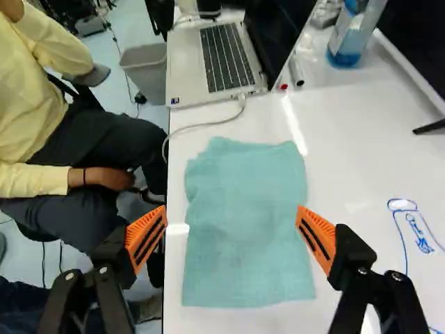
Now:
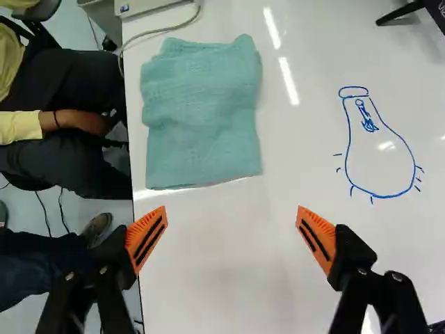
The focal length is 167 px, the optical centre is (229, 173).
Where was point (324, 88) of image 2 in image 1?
[371, 200]
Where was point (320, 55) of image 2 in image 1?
[363, 163]
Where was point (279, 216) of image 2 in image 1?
out of view
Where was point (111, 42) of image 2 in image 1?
[143, 97]
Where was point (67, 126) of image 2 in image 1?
[93, 183]
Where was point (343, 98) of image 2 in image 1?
[392, 211]
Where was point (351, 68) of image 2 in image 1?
[396, 180]
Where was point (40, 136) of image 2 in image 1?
[65, 192]
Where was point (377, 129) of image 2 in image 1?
[432, 250]
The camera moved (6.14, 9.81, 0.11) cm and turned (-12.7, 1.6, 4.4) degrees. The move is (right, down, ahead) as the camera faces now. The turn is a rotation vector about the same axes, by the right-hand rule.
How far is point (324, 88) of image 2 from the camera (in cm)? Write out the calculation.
In image 1: (371, 200)
Lens distortion: small
With the camera's turn undone = (371, 200) rotated by (12.7, -1.6, -4.4) degrees = (363, 152)
Parallax in y = 152 − 88 = 64 px
Pixels from centre = 152 − 173 = -21 px
Depth = (focal length × move down − pixels from centre × move ahead) ÷ parallax = (167 × 9.81 − (-21) × 0.11) ÷ 64 = (1638.27 − (-2.31)) ÷ 64 = 1640.58 ÷ 64 = 25.6 cm
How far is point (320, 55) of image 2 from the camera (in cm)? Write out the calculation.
In image 1: (363, 163)
Lens distortion: small
With the camera's turn undone = (363, 163) rotated by (12.7, -1.6, -4.4) degrees = (359, 115)
Parallax in y = 115 − 55 = 60 px
Pixels from centre = 115 − 173 = -58 px
Depth = (focal length × move down − pixels from centre × move ahead) ÷ parallax = (167 × 9.81 − (-58) × 0.11) ÷ 60 = (1638.27 − (-6.38)) ÷ 60 = 1644.65 ÷ 60 = 27.4 cm
